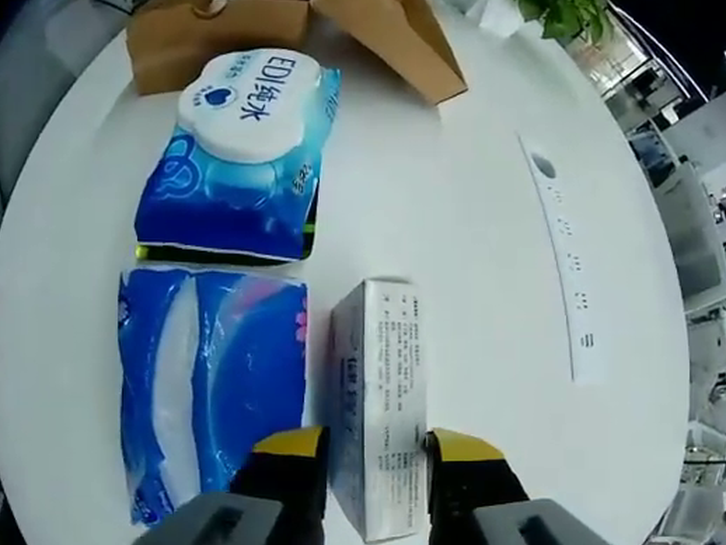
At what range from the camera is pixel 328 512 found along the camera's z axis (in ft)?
0.445

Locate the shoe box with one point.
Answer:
(281, 9)

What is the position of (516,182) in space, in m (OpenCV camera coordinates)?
(0.157, -0.096, 0.268)

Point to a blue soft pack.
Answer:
[203,380]

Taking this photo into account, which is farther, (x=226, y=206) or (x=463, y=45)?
(x=463, y=45)

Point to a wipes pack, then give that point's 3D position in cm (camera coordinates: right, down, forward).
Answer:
(241, 142), at (-5.5, -5.9, 11.7)

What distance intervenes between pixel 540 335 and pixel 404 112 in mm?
238

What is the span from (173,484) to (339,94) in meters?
0.295

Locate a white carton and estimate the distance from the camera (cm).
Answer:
[386, 394], 10.9 cm

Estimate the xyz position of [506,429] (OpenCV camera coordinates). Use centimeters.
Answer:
(10.9, 11.9, 18.4)

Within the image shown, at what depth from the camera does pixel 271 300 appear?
0.119 metres

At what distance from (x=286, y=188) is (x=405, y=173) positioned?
121 mm

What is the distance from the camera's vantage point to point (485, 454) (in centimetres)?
7.8

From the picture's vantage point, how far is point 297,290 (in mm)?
131

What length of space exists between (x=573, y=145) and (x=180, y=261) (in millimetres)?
538

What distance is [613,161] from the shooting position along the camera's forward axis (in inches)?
16.77

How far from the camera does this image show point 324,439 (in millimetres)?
104

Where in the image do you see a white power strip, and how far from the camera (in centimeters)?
(564, 261), 25.7 centimeters

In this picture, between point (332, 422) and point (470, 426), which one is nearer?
point (332, 422)

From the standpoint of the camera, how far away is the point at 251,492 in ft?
0.205

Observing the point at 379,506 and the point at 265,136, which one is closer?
the point at 379,506

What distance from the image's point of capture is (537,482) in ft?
0.576
